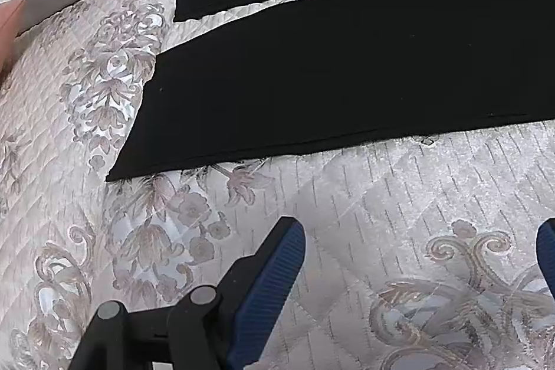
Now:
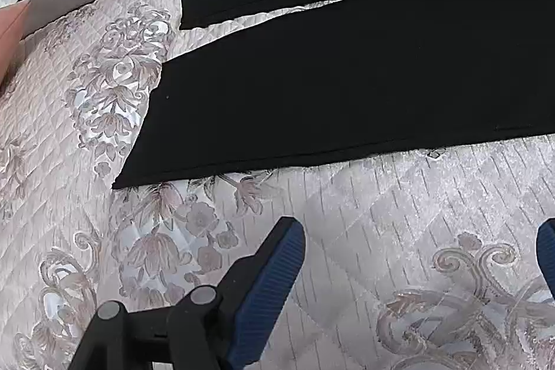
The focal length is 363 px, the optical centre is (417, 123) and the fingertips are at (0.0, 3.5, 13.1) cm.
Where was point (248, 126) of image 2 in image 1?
[241, 116]
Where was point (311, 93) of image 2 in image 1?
[304, 82]
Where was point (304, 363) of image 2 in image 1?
[296, 355]
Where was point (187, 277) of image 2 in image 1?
[179, 268]
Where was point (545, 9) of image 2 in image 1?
out of view
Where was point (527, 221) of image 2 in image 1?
[522, 209]
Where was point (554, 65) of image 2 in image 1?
[549, 52]
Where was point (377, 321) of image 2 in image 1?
[370, 311]
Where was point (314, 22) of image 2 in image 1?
[308, 12]
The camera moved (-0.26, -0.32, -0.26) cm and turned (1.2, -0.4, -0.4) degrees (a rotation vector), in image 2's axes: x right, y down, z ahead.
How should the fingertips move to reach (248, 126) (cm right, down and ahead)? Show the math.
Same point in image 1: (241, 116)
Lens distortion: too large to triangulate
Estimated depth ~ 22.7 cm
Right of the camera ~ -11.5 cm
Down from the camera ~ 0.2 cm
Offset = (right, down, depth) - fingertips = (-11.5, 0.2, 22.7) - (0.0, 3.5, 13.1) = (-11.5, -3.3, 9.6) cm
If I closed now, would that point be between the fingertips? no
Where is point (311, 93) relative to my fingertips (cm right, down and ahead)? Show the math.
Same point in image 1: (304, 82)
Lens distortion: small
With the camera's turn undone = (304, 82) rotated by (-1.2, 0.4, 0.4) degrees = (307, 89)
Parallax in x = 307 - 311 = -4 px, too small to triangulate
Estimated depth ~ 24.6 cm
Right of the camera ~ -7.4 cm
Down from the camera ~ -2.1 cm
Offset = (right, down, depth) - fingertips = (-7.4, -2.1, 24.6) - (0.0, 3.5, 13.1) = (-7.4, -5.6, 11.5) cm
If I closed now, would that point be between the fingertips? no
